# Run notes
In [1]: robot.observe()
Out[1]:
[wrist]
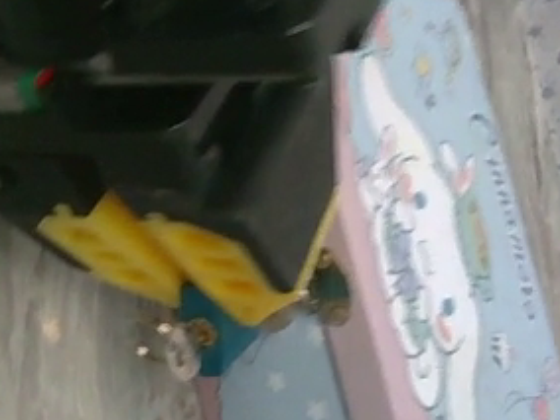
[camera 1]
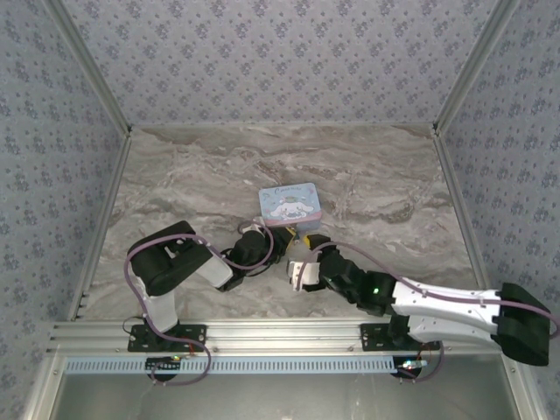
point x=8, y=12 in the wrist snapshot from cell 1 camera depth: 0.126m
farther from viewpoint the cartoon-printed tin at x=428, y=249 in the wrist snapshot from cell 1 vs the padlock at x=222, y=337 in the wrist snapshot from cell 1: the cartoon-printed tin
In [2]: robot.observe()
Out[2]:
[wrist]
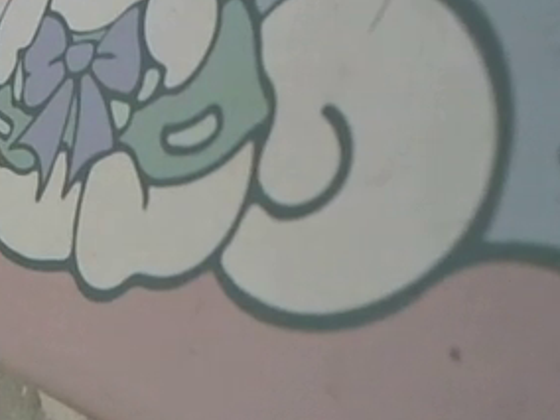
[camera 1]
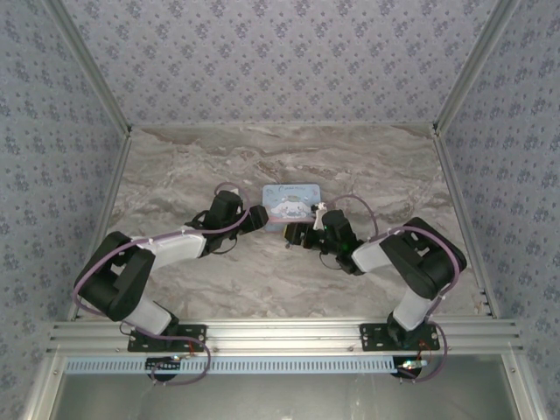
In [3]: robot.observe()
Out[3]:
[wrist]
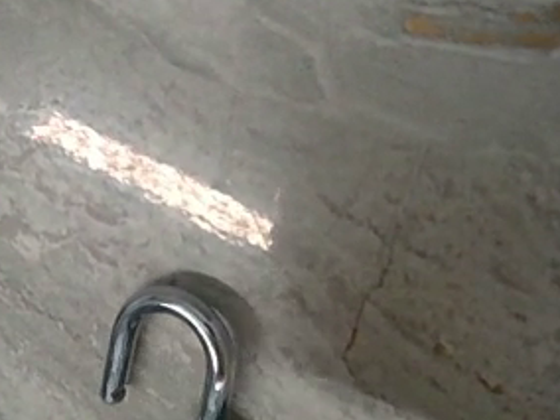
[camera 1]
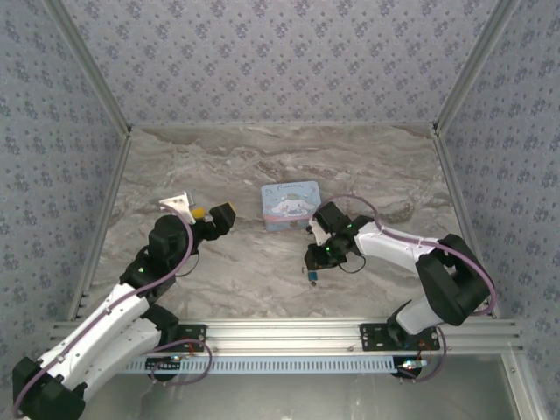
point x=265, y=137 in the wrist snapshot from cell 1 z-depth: 0.148m
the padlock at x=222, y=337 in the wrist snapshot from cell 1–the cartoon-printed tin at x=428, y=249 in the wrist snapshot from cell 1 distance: 0.081m
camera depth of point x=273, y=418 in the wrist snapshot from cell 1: 0.237m
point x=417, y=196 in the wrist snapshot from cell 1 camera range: 0.243m
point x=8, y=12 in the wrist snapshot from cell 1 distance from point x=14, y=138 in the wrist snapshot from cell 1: 0.025m
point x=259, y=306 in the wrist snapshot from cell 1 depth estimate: 0.178m
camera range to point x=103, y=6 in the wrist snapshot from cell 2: 0.062m
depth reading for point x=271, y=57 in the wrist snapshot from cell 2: 0.047m
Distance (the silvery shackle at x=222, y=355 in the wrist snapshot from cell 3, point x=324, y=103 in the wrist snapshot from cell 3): 0.039m
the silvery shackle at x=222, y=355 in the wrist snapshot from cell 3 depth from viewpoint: 0.111m
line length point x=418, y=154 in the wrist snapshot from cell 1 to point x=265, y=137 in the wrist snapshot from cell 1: 0.112m
